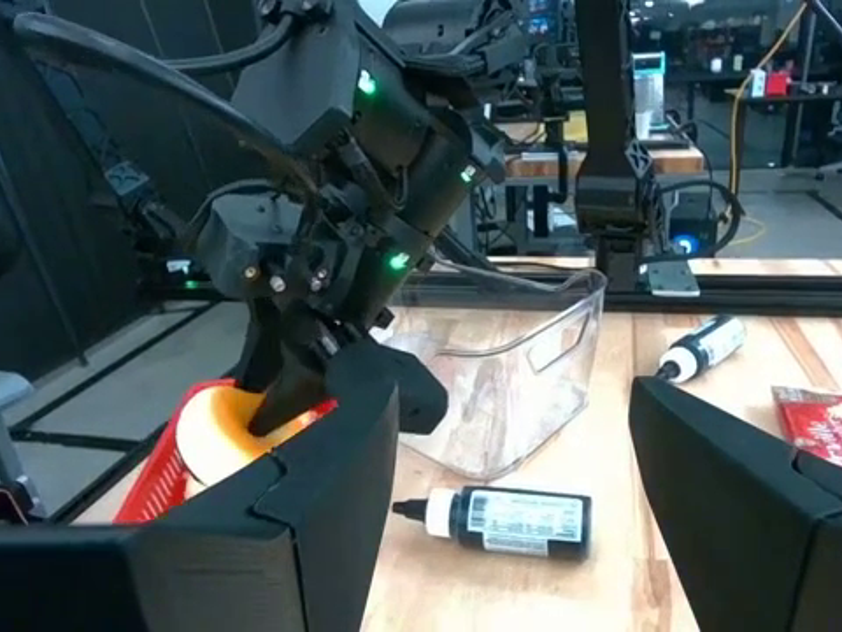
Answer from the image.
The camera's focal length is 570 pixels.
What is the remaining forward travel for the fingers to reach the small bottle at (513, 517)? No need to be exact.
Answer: around 17 centimetres
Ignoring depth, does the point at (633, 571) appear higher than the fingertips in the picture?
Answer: no
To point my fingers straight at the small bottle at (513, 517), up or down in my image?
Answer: down
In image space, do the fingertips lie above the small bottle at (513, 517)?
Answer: yes
